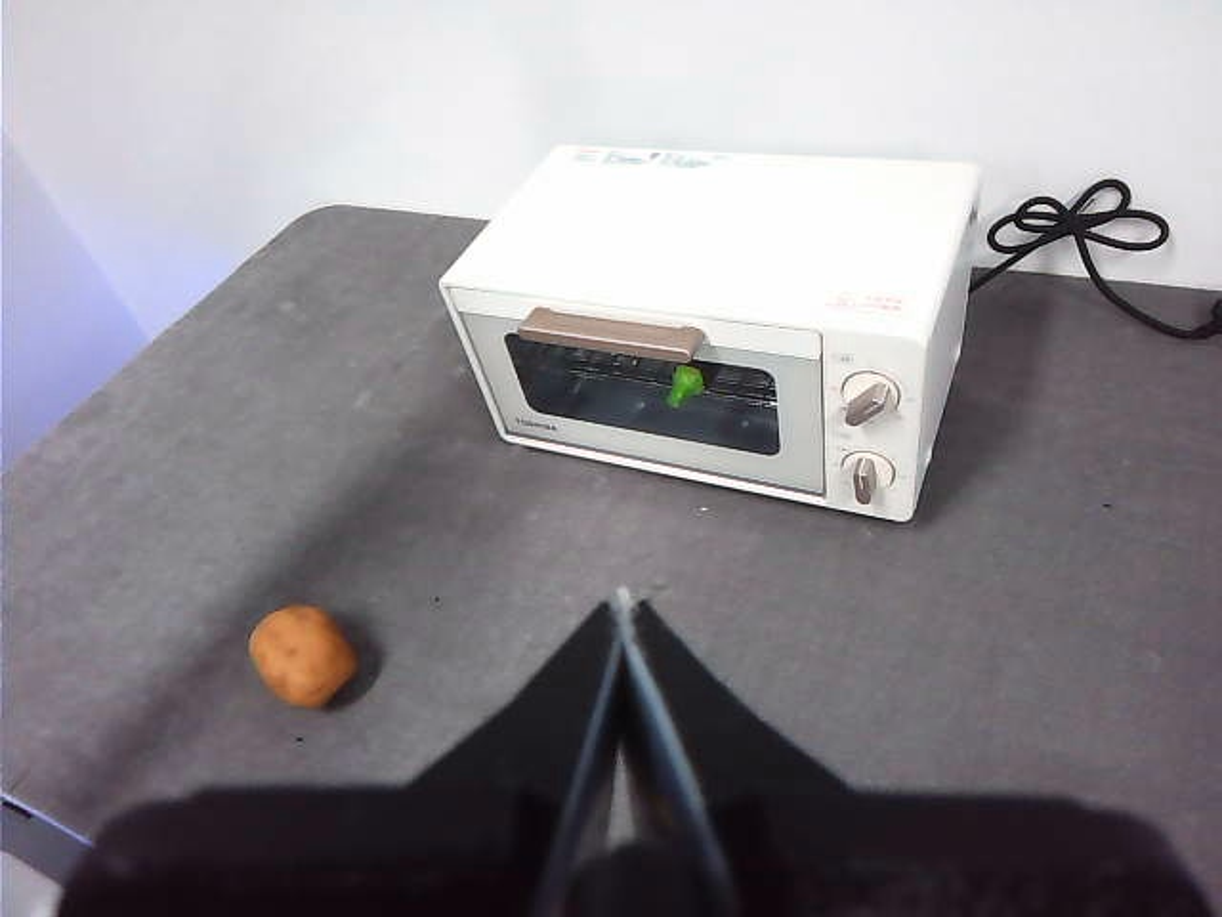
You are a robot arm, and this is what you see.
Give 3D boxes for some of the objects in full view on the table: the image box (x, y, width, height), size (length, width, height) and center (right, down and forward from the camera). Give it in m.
1. orange round object: [248, 606, 109, 103], [0.071, 0.060, 0.055], [-0.222, 0.154, 0.649] m

